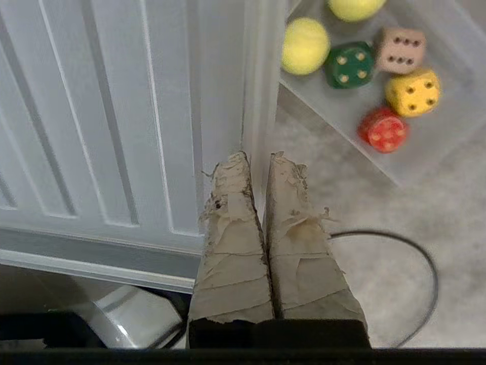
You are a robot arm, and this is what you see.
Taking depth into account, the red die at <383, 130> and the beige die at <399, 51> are 3.8 in apart.
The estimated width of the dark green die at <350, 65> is 2.3 in.
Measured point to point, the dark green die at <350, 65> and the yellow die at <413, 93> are 3.5 in apart.
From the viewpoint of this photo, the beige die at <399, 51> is 14.9 in away.
